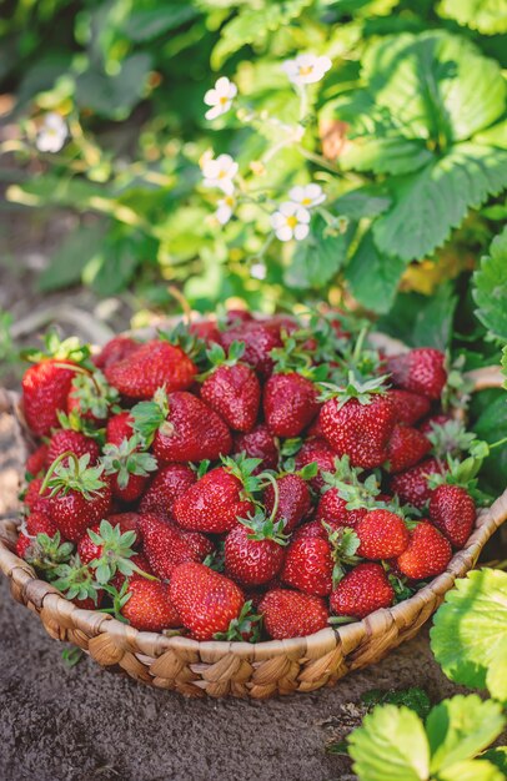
Looking through the camera, the white strawberry flower at (306, 69) is about 27.9 inches away.
The range from the camera to the red strawberry at (151, 371) is 25.4 inches.
Seen from the camera, the strawberry with green calyx at (50, 381) lies at a depth of 26.2 inches.
From where the picture was taken, the green leaf at (390, 746) is about 20.6 inches away.
From the camera's viewpoint, the closer of point (252, 241) and the pile of strawberries at (242, 475) is the pile of strawberries at (242, 475).
Of point (247, 494) and point (150, 13), the one with the larger depth is point (150, 13).
The segment joining the green leaf at (390, 746) and point (255, 439) has a length of 7.1 inches.
